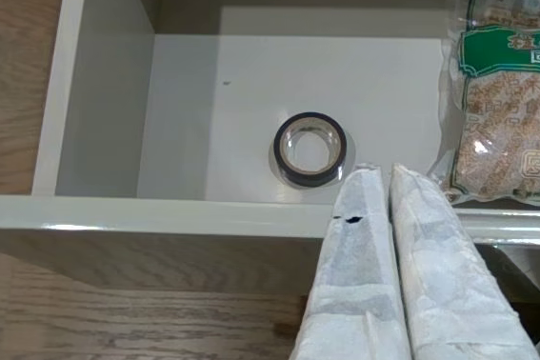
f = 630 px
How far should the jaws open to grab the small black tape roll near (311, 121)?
About 6.3 cm.

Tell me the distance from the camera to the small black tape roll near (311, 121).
Maybe 55.0 cm.

